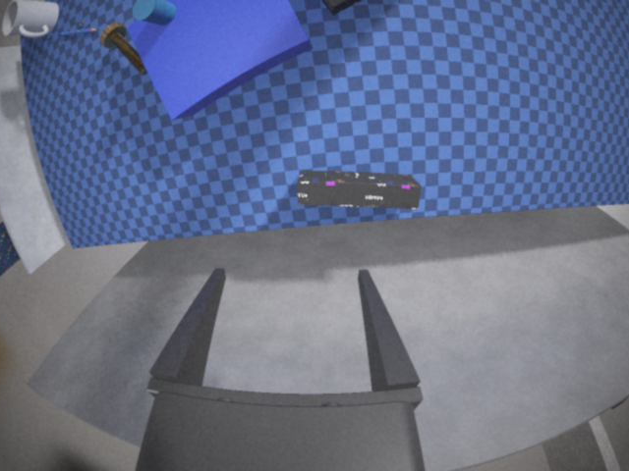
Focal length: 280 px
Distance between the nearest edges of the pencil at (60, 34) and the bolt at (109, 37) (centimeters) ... 6 centimetres
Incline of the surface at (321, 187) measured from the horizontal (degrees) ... 1°
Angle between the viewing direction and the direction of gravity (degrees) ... 29°
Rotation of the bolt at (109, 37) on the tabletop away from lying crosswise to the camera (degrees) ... 49°
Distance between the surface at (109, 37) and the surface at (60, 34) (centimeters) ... 20 centimetres
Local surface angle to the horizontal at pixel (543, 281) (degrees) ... 90°
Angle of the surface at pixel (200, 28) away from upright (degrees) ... 90°
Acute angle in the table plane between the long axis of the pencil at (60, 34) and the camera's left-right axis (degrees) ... 16°
